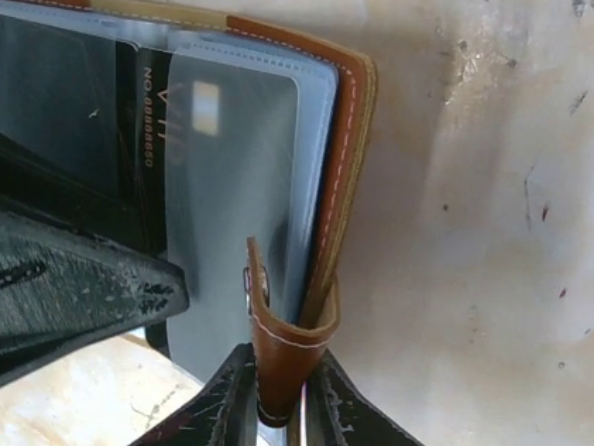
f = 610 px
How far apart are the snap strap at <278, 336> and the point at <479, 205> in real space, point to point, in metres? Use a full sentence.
Taking depth into account, the snap strap at <278, 336> and the point at <479, 205> are 0.055 m apart.
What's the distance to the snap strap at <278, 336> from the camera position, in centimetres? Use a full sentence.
From the viewpoint of this photo, the snap strap at <278, 336> is 11.6 cm away.
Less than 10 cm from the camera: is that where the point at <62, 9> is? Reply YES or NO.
NO.
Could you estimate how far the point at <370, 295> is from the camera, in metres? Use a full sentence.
Measured from the camera, the point at <370, 295> is 0.156 m away.
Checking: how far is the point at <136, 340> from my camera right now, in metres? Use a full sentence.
From where the picture was taken, the point at <136, 340> is about 0.204 m away.
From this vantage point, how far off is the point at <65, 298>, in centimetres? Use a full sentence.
Seen from the camera, the point at <65, 298> lies at a depth of 14.1 cm.
